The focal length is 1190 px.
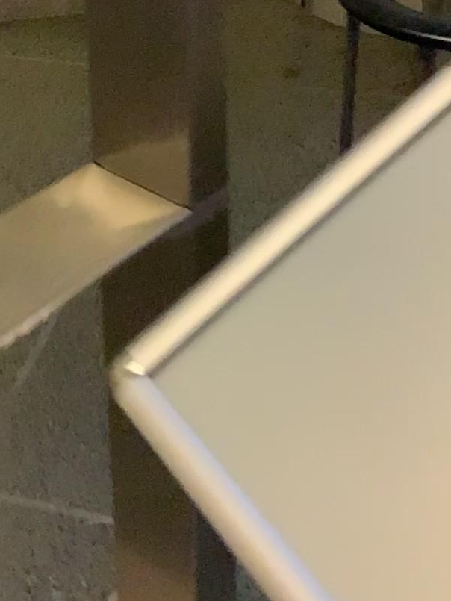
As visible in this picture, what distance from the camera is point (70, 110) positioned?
290 cm

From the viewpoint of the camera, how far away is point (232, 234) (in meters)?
1.81

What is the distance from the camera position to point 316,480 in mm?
654

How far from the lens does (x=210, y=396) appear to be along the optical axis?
712 mm

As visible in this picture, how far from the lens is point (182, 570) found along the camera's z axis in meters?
1.42

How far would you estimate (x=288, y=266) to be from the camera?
733 mm

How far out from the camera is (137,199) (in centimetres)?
106

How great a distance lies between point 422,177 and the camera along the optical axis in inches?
28.9
